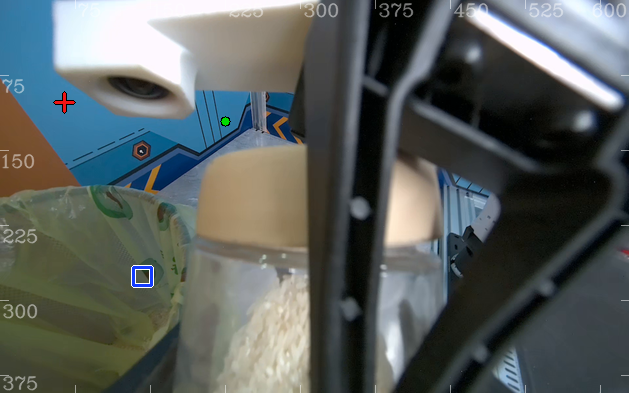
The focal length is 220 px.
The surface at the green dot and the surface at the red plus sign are 0.42 m apart.
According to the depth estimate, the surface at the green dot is 0.78 m from the camera.
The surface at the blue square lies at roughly 0.30 m from the camera.
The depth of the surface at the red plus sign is 0.39 m.
